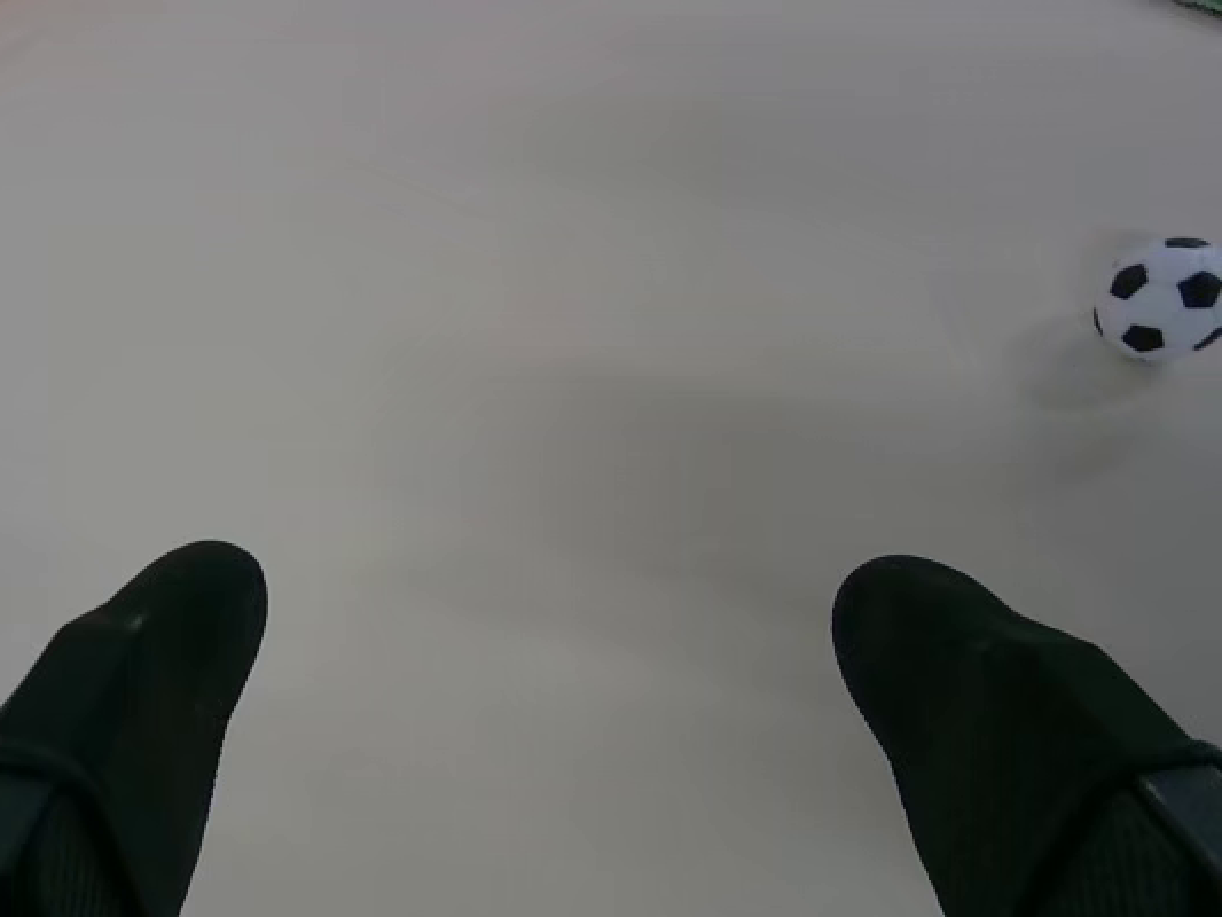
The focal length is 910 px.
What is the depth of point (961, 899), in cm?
7.9
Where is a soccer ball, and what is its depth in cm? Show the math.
Position in the image: (1161, 299)
Opposite edges: (1156, 239), (1156, 361)
Size in pixels = 361 - 239 = 122 px
Actual size ≈ 2.3 cm
Depth = focal length · actual size / size in pixels = 910 · 2.3 / 122 = 17.2 cm
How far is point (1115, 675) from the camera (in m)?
0.071
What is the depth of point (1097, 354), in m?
0.185
